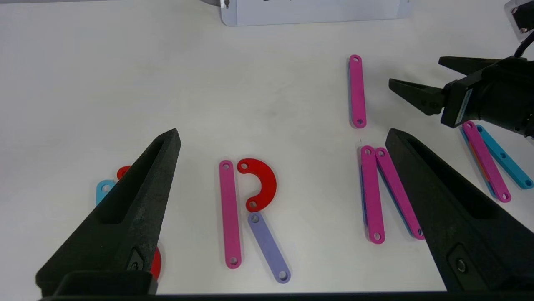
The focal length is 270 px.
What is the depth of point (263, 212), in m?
0.34
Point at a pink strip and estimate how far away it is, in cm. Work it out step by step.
Position in the image: (228, 200)
Edges: (226, 160), (234, 268)
Size in pixels = √((234 − 226)² + (268 − 160)²) = 108 px
Physical size ≈ 12.9 cm
Depth = focal length × physical size ÷ size in pixels = 270 × 12.9 ÷ 108 = 32.2 cm
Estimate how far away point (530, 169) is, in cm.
41.3
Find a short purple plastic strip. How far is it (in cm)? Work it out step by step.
Position in the image: (256, 222)
Edges: (251, 213), (286, 282)
Size in pixels = √((286 − 251)² + (282 − 213)²) = 77 px
Physical size ≈ 8.8 cm
Depth = focal length × physical size ÷ size in pixels = 270 × 8.8 ÷ 77 = 30.9 cm
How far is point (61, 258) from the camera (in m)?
0.06
